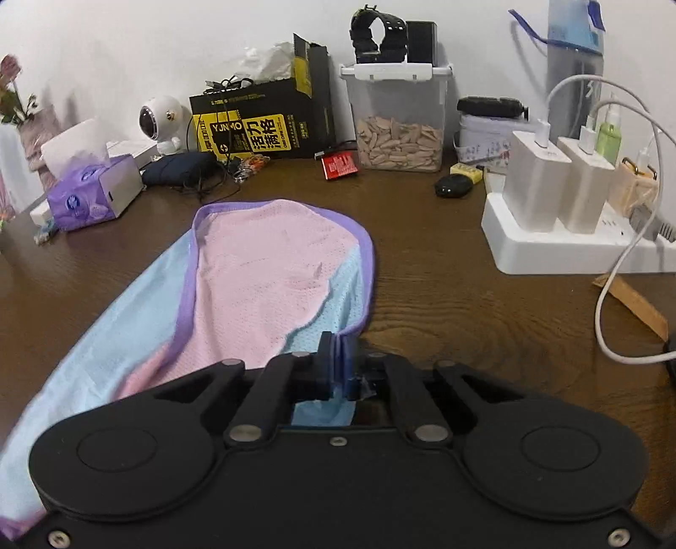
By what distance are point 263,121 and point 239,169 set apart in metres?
0.070

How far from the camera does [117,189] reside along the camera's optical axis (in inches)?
13.63

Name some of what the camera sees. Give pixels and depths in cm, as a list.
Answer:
- garment (262, 287): 22.3 cm
- black-and-yellow box (262, 123): 35.9 cm
- purple tissue box (91, 192): 31.4 cm

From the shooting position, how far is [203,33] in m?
0.354

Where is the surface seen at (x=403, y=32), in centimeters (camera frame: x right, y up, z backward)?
(6.2, 23.3, -24.0)

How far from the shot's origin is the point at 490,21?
0.244 meters

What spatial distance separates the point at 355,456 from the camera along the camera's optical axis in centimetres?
5.1

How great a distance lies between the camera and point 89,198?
0.315 metres

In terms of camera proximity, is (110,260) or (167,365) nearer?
(167,365)

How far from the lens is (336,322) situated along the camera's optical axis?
0.189m

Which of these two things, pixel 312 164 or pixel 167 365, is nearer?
pixel 167 365

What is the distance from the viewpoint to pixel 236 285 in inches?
9.00

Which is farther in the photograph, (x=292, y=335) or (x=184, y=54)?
(x=184, y=54)

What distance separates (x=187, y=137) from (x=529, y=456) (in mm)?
585

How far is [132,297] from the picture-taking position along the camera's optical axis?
0.747 feet

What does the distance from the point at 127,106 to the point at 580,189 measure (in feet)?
2.447

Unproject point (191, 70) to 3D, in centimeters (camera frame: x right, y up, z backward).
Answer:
(-24.7, 33.2, -40.5)

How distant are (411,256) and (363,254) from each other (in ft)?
0.123
